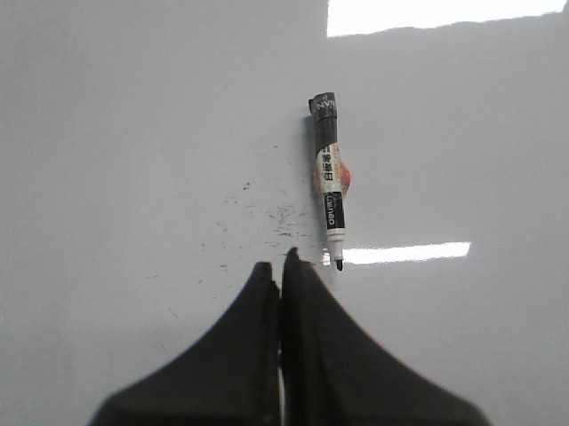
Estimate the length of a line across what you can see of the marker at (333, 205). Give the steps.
Actual size ≈ 13.5 cm
Edge pixels: (326, 93), (338, 268)
Apparent size = √((338 - 326)² + (268 - 93)²) = 175 px
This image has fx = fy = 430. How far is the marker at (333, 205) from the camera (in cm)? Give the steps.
Depth = focal length · actual size / apparent size = 430 · 13.5 / 175 = 33.2 cm
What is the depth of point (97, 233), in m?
0.348
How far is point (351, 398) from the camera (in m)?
0.060
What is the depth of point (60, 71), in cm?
37.7
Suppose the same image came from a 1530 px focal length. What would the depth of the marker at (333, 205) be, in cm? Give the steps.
Depth = focal length · actual size / apparent size = 1530 · 13.5 / 175 = 118.0 cm
